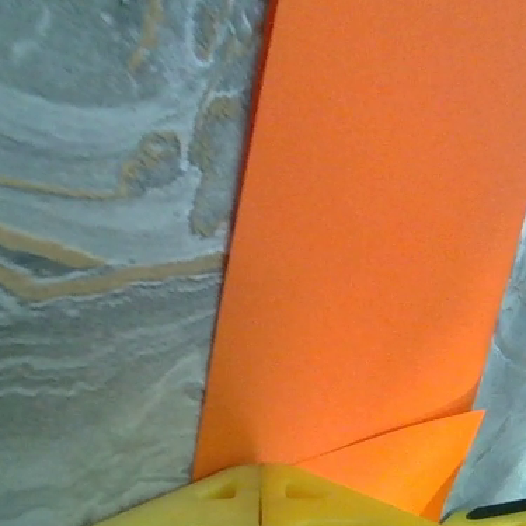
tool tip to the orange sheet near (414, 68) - 0.08 meters
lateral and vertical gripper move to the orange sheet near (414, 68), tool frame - right by 0.03 meters; up by 0.06 meters
